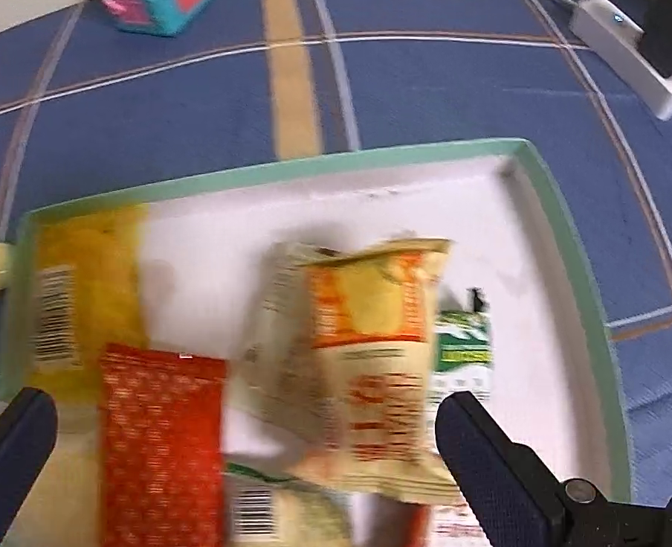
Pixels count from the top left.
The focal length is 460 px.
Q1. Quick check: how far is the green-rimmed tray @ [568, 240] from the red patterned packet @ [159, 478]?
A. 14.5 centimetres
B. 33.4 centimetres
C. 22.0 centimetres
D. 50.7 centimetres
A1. C

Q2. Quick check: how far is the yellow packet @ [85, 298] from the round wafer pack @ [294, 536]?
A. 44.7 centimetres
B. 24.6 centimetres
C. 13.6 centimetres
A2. C

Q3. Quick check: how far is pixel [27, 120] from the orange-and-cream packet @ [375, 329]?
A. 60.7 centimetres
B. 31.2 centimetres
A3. B

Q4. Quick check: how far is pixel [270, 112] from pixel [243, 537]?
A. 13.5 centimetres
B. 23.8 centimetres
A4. B

